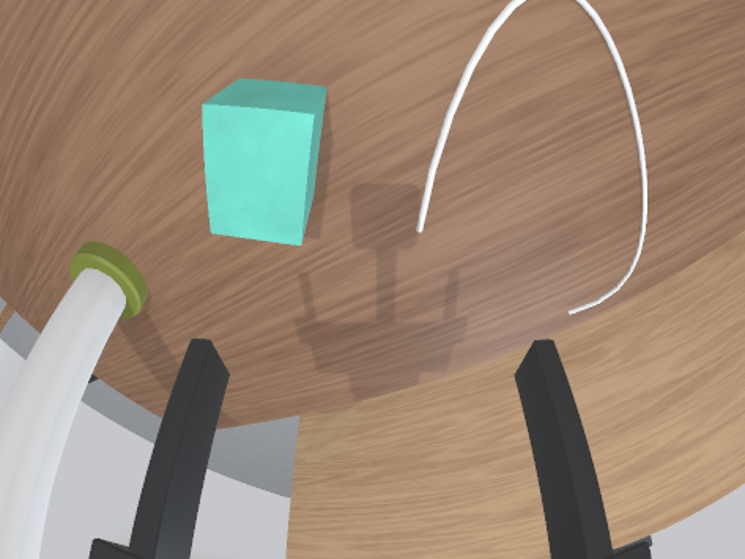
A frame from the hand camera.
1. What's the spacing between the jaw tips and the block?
The block lies roughly 10.9 centimeters from the fingertips.
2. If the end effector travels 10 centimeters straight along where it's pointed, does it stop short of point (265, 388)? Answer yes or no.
yes
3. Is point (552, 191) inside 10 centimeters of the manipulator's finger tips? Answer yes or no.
no
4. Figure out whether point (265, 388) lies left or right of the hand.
In this image, point (265, 388) sits on the gripper's left.
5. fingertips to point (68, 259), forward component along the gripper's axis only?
Along the tool axis, point (68, 259) sits beyond the tool tip by 14.3 centimeters.
